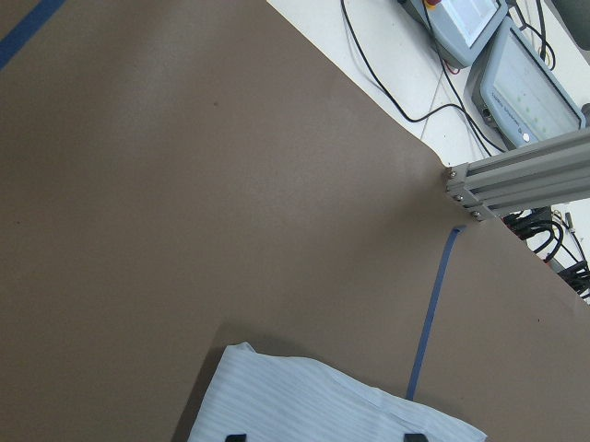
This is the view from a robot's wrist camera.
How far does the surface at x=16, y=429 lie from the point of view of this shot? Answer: around 227 millimeters
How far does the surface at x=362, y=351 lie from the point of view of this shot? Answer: around 366 millimeters
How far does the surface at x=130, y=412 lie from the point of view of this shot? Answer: around 259 millimeters
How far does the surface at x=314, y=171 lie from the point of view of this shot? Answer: around 371 millimeters
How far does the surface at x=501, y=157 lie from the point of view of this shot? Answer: around 419 millimeters
